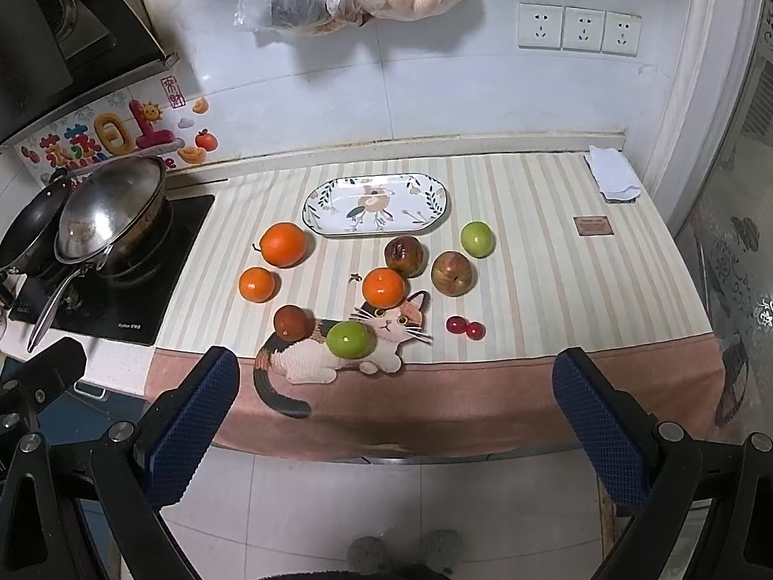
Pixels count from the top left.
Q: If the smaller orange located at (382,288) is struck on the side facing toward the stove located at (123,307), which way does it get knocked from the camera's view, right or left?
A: right
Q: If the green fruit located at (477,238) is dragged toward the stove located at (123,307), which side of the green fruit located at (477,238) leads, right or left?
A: left
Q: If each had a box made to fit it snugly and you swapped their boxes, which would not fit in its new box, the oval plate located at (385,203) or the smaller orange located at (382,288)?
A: the oval plate
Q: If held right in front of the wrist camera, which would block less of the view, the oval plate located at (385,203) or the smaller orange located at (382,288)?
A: the smaller orange
